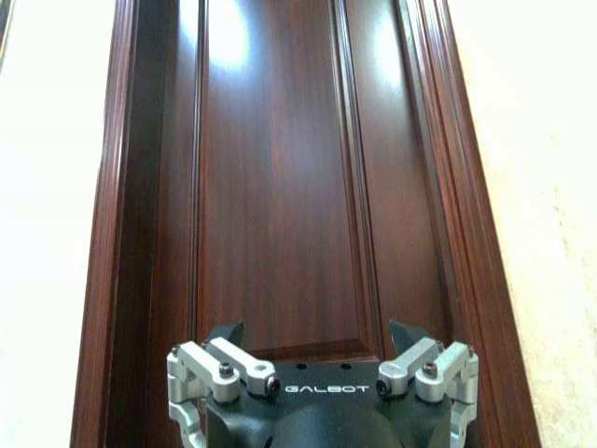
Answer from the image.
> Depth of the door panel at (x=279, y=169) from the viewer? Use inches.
Estimated at 28.7 inches.
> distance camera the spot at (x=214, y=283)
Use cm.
Its depth is about 72.1 centimeters.
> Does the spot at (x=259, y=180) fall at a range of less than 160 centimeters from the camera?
Yes.
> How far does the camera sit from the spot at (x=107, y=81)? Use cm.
Maybe 82.3 centimeters.
